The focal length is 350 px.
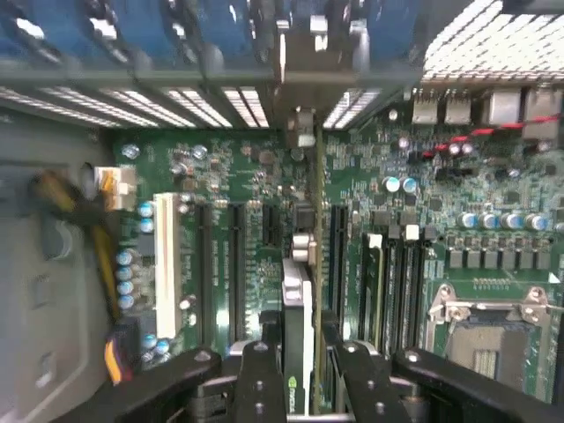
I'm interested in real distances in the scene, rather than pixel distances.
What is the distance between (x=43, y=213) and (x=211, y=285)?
3.89 inches

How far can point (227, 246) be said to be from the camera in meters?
0.216

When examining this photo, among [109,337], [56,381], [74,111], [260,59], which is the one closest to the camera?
[260,59]

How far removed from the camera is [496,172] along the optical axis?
0.207 meters

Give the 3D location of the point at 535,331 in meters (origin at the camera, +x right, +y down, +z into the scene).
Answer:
(0.160, 0.073, 0.216)

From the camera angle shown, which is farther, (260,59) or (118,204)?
(118,204)

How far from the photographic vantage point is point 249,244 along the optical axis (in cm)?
21.6

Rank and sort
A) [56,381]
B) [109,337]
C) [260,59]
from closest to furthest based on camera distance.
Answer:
[260,59] < [56,381] < [109,337]

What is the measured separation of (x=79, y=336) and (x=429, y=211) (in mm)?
215

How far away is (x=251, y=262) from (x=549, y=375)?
8.03 inches

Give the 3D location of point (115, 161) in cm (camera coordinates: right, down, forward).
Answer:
(-10.3, -3.4, 21.3)

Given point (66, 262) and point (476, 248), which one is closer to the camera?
point (66, 262)

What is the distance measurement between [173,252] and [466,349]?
0.193 metres

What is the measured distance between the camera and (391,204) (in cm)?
21.1

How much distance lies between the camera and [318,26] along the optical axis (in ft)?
0.304

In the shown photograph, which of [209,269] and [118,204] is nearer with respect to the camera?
[118,204]

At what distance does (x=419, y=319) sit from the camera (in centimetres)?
21.6

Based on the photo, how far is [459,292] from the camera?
215mm

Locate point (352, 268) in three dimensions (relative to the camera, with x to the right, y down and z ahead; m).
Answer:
(0.044, 0.033, 0.215)

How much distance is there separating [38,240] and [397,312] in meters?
0.200

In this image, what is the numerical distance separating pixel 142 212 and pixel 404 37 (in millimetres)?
173

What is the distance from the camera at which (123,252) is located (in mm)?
214

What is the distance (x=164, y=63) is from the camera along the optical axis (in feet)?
0.326
